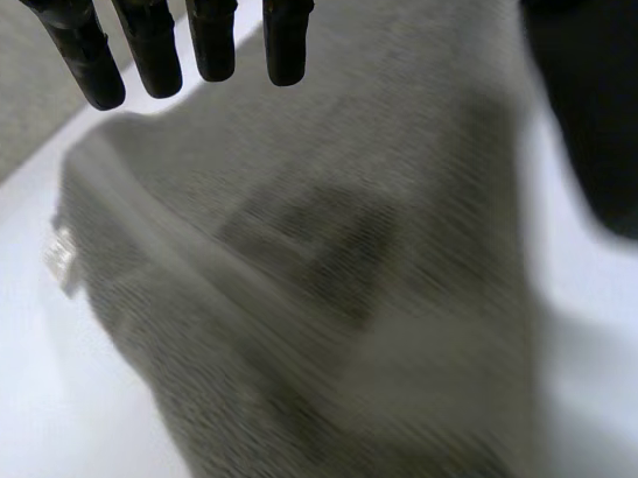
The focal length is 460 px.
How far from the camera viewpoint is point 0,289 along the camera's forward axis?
0.389 meters

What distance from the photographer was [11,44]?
0.564 m

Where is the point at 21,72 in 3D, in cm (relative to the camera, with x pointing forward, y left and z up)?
(58.1, 39.4, 22.0)

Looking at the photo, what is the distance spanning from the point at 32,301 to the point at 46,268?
0.033m

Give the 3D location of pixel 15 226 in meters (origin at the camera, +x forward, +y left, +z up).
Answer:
(0.468, 0.321, 0.013)

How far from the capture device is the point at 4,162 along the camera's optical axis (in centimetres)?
60.2

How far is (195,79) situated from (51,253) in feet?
0.733

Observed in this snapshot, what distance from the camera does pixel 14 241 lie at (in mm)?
444

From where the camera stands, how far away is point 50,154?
1.883 ft

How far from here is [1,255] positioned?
436 millimetres

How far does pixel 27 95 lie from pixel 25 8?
0.108 metres

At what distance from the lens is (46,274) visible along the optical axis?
36.2 cm

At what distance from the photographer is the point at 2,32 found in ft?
1.821

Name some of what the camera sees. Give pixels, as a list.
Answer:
- towel (336, 295)
